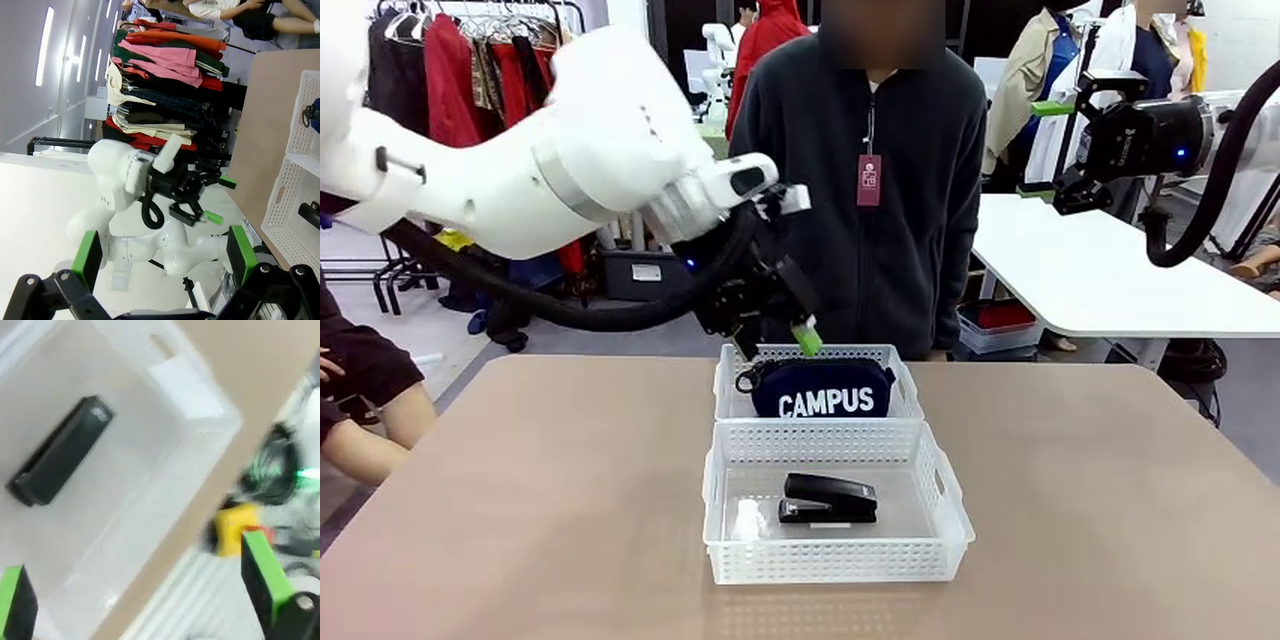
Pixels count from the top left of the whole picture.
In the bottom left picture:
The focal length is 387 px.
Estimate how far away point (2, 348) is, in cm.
30.0
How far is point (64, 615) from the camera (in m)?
0.364
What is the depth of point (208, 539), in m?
0.614
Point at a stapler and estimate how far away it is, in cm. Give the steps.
Location: (61, 454)
Endpoints: (20, 501), (105, 404)
Span in the image = sqrt((105 - 20)**2 + (501 - 404)**2) = 129 px
True span ~ 12.7 cm
Depth = focal length * true span / span in the image = 387 * 12.7 / 129 = 38.1 cm
